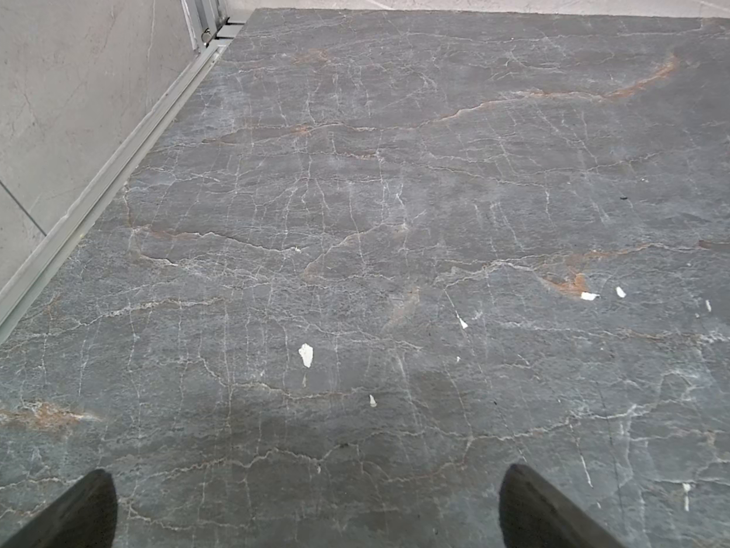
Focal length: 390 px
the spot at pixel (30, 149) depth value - 0.247 m.
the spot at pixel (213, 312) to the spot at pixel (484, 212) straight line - 0.151 m.
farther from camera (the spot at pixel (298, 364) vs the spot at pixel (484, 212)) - The spot at pixel (484, 212).
